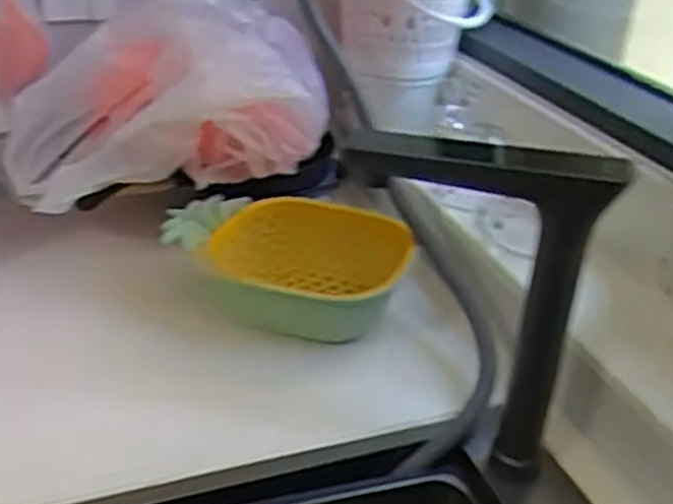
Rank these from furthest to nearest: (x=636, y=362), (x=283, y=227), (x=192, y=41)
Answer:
(x=283, y=227) → (x=192, y=41) → (x=636, y=362)

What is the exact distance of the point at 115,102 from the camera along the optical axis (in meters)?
0.850

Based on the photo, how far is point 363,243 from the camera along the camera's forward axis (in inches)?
36.58

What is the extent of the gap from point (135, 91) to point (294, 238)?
0.243 metres

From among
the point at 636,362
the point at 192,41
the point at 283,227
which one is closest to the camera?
the point at 636,362

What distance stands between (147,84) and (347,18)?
28.0 cm

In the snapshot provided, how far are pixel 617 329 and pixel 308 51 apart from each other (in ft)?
1.719

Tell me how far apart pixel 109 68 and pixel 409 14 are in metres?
0.360

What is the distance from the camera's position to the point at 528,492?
26.73 inches

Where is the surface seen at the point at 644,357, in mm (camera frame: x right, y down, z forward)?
(260, 89, 666)

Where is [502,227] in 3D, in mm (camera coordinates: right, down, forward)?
(178, -27, 842)

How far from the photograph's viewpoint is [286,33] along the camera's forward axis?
37.71 inches

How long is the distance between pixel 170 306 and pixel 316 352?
0.175 metres

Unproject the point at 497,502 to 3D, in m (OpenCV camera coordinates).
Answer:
(0.146, 0.227, 0.709)

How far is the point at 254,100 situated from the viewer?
82.8 cm

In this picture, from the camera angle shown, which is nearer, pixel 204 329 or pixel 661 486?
pixel 661 486

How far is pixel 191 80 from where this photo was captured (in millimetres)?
802

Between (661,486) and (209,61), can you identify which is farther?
(209,61)

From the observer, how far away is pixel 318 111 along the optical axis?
0.920m

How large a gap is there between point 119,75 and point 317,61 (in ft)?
0.878

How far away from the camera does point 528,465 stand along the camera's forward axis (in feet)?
2.219

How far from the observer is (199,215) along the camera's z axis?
2.893 ft
